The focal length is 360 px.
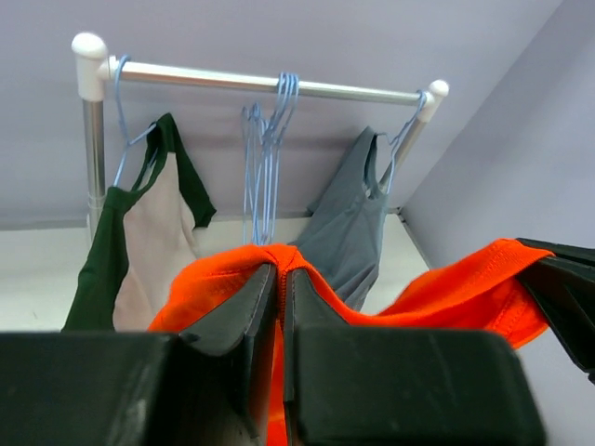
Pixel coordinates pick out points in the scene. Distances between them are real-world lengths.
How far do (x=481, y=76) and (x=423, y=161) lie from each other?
25.3 cm

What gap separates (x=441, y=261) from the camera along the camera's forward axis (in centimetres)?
102.6

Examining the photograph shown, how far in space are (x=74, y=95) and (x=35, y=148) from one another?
0.438 feet

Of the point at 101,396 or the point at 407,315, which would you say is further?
the point at 407,315

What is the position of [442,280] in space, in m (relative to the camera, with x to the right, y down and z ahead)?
(0.100, 0.035, 0.245)

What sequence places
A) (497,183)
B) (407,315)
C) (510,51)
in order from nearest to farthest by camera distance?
1. (407,315)
2. (510,51)
3. (497,183)

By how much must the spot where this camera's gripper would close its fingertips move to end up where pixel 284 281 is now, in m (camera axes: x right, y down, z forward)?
(0.002, 0.002, -0.016)

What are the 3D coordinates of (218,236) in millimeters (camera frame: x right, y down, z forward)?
(-177, 19, 859)

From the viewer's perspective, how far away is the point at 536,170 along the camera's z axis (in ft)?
2.531

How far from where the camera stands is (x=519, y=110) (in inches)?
31.41

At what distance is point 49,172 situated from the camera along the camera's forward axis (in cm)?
67.1

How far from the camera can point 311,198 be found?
0.981 meters

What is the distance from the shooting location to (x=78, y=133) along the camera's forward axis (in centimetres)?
62.8

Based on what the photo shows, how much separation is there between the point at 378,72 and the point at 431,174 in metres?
0.421

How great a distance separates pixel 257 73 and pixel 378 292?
572 millimetres

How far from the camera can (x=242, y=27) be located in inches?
22.36

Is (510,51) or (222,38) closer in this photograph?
(222,38)

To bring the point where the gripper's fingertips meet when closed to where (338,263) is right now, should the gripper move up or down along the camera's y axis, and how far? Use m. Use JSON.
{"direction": "down", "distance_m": 0.053}

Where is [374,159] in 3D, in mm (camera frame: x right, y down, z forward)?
(155, -134, 701)

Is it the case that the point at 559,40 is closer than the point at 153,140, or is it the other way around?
the point at 153,140

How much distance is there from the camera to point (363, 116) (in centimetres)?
80.9

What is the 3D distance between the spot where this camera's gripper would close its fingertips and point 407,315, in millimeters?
106

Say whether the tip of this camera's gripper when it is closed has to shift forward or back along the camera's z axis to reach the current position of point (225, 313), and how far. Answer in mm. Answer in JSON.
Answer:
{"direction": "back", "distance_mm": 59}

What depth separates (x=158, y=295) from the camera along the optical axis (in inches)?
26.68

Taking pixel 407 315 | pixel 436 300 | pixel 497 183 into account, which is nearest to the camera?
pixel 407 315

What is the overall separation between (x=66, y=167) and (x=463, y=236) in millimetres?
926

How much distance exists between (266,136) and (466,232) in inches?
26.19
